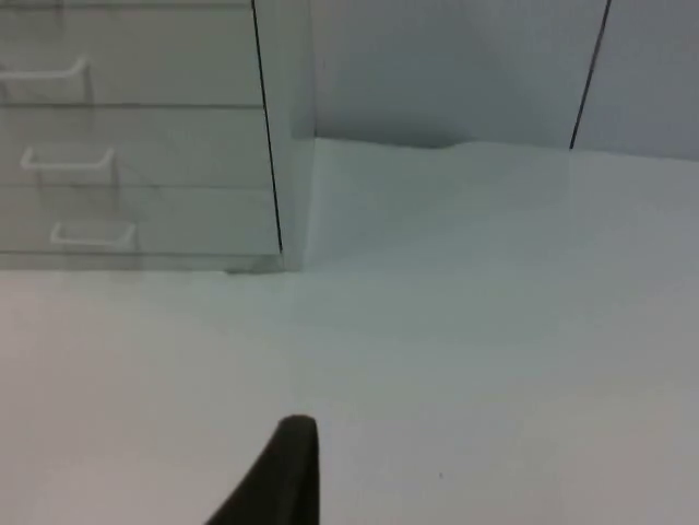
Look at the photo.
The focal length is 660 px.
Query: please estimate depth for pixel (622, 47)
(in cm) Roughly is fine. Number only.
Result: 68
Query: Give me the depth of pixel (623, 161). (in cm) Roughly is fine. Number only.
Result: 74
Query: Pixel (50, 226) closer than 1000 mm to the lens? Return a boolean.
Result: true
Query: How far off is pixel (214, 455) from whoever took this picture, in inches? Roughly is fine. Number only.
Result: 19
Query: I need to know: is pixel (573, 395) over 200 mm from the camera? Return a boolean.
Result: true
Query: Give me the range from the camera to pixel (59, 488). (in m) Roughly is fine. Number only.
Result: 0.45
